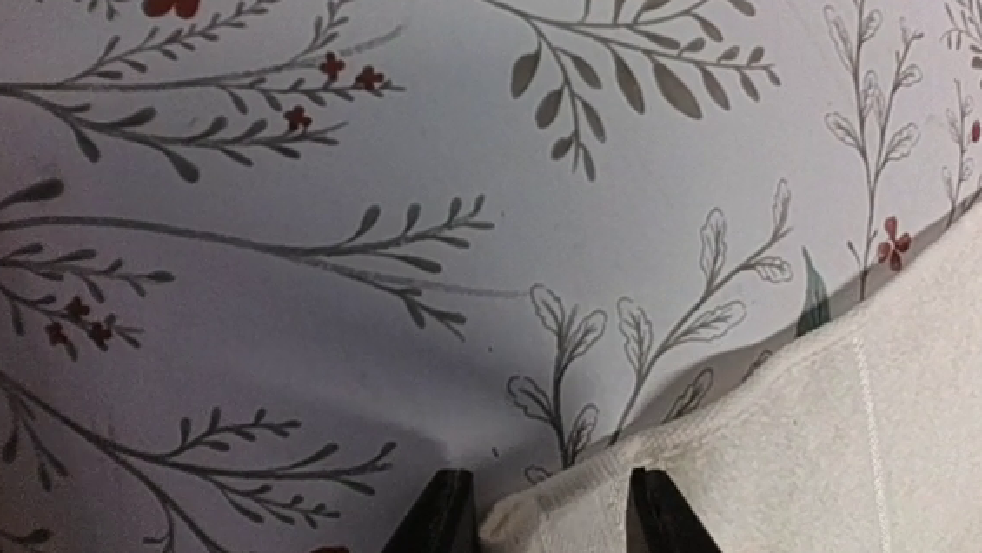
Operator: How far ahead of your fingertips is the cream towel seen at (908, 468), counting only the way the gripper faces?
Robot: ~2.9 cm
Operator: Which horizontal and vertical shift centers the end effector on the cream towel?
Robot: 10.4 cm right, 4.4 cm down
